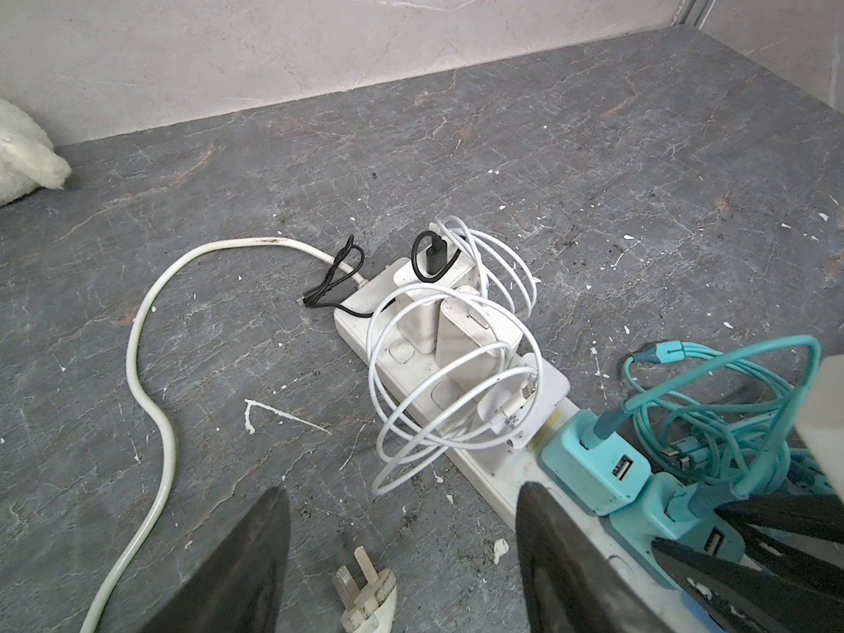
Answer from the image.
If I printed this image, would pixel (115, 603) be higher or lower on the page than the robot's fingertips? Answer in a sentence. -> Pixel (115, 603) is lower in the image.
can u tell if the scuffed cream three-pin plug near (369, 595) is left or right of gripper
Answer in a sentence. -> In the photo, the scuffed cream three-pin plug near (369, 595) is found to the left of the gripper.
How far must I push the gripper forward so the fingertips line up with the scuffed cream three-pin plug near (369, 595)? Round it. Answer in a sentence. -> The remaining forward travel before the fingers are even with the scuffed cream three-pin plug near (369, 595) is 5 cm.
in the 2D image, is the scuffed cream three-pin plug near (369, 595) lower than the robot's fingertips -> Yes.
